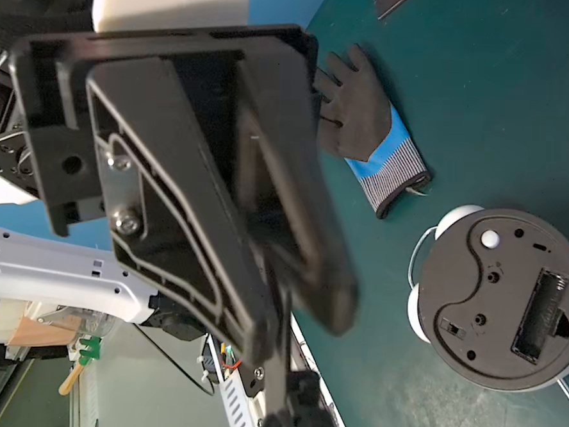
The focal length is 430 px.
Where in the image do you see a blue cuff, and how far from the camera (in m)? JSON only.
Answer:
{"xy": [387, 150], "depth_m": 0.477}

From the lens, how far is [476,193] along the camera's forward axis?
0.396 m

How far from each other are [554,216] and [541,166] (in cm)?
4.3

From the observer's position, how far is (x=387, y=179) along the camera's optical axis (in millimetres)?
466

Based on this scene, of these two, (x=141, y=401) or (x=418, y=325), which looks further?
(x=141, y=401)

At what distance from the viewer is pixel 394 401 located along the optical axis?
39.9 centimetres

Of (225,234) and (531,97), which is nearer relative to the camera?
(225,234)

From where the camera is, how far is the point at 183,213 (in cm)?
10.3

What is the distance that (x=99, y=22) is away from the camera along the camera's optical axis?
0.120 meters

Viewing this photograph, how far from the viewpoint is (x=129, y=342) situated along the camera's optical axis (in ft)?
2.752

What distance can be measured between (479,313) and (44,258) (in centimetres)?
39.5

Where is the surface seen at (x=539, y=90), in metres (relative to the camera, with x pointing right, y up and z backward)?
(0.225, 0.101, -0.379)

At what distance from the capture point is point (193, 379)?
64.0 cm

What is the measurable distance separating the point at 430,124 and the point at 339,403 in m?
0.285

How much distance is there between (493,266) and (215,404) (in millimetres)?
415

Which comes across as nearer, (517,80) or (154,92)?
(154,92)

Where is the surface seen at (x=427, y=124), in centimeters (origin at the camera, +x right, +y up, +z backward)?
(15.2, 9.0, -46.1)

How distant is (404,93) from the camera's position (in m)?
0.497
